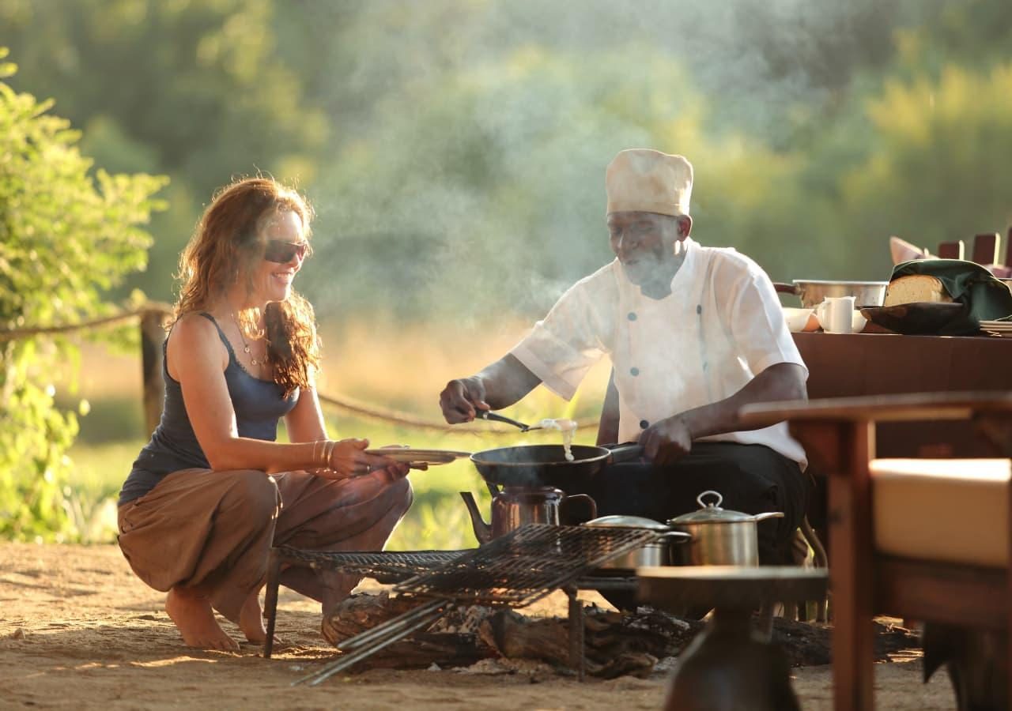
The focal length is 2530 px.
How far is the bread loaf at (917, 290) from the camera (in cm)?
965.6
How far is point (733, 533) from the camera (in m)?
7.371
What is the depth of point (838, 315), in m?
9.898
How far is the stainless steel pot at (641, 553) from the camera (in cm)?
731.2
